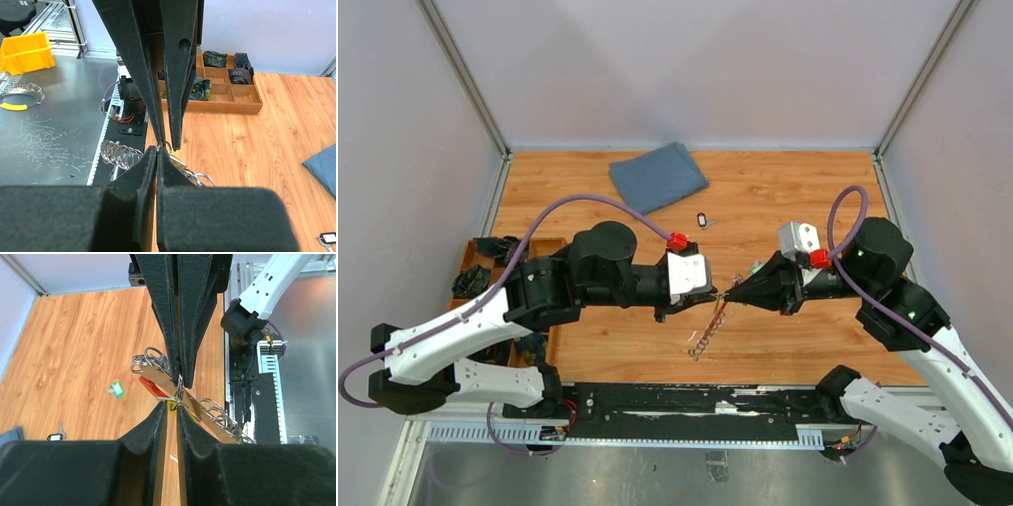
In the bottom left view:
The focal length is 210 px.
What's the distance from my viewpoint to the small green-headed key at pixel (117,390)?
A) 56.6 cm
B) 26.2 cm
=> A
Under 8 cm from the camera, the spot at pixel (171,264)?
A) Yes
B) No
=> B
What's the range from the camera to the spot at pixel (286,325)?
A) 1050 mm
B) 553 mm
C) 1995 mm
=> B
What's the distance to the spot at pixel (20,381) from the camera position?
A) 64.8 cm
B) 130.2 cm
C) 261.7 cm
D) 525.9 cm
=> A
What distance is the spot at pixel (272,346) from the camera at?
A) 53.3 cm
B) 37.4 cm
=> A
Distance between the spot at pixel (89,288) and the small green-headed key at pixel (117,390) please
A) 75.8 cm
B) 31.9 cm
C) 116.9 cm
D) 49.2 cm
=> D
